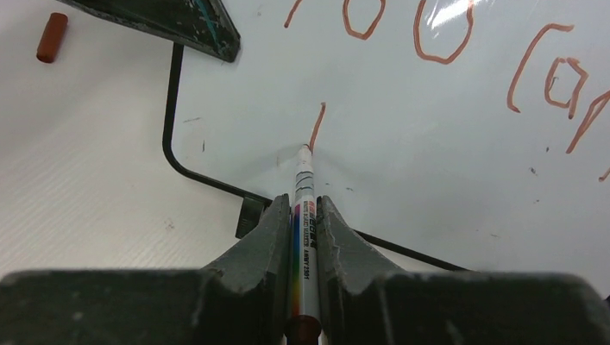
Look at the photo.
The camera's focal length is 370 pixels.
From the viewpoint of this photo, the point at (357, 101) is eight inches away.
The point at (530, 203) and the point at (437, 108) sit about three inches from each other.
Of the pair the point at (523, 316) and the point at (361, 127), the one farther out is the point at (361, 127).
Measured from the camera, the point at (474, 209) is eight inches away.
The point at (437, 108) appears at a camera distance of seven inches.
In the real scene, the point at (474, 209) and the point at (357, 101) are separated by four inches, point to point.
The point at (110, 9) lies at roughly seven inches from the camera.
